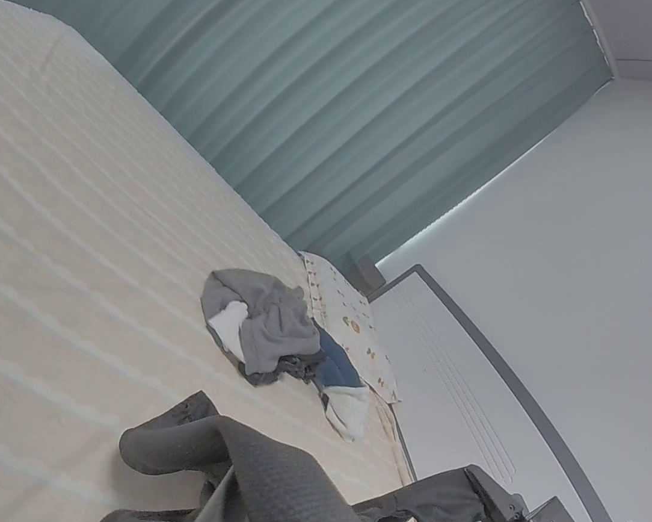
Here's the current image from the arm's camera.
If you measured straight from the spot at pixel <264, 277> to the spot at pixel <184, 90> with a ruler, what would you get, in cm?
about 131.6 centimetres

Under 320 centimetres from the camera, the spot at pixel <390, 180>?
yes

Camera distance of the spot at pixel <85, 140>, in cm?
about 52.3 centimetres

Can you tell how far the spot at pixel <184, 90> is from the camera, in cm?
about 139.2 centimetres

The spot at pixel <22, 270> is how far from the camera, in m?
about 0.250 metres

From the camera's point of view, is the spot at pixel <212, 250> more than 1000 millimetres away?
no

